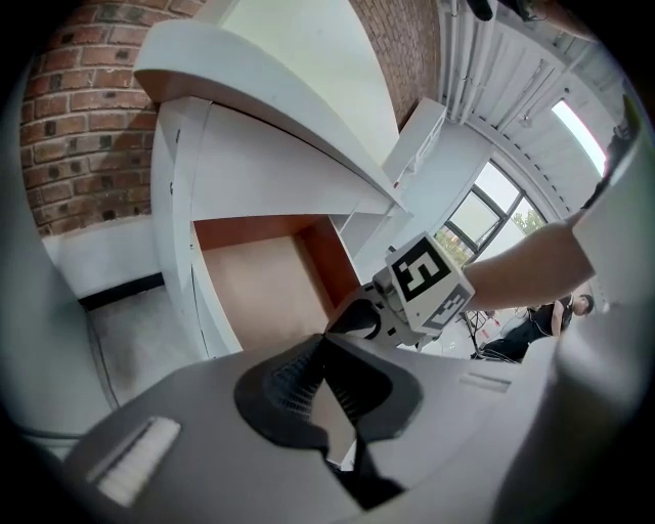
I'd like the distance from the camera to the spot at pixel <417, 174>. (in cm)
Depth: 220.7 cm.
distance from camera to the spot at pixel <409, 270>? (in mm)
The depth is 152 mm.
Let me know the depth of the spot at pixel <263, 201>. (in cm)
13.1 cm or so.
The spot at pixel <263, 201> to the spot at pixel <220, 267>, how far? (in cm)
About 15.7 cm apart.
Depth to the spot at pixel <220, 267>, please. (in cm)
Depth: 22.2 cm.
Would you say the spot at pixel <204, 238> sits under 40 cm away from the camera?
yes
